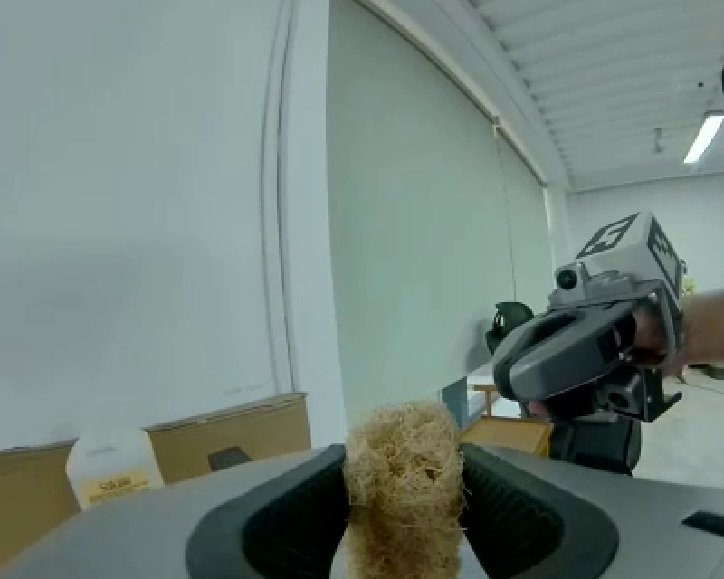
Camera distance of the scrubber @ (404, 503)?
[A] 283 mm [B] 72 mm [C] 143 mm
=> B
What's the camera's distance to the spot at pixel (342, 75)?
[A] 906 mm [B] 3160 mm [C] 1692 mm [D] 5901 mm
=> A
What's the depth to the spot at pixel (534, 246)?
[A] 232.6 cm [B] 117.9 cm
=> A
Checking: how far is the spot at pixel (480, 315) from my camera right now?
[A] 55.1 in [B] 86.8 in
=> A
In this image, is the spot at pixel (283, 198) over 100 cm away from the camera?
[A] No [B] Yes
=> A
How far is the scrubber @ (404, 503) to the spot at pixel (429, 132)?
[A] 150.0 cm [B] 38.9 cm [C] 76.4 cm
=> A
